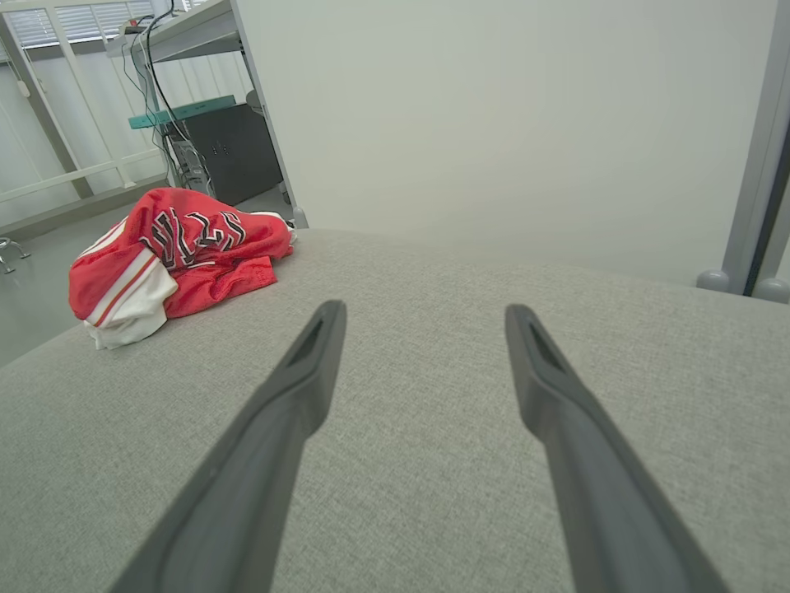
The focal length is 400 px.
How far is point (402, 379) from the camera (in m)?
0.265
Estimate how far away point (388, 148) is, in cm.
80.9
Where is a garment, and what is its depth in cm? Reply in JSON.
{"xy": [185, 256], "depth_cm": 39.5}
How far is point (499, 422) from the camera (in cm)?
22.3
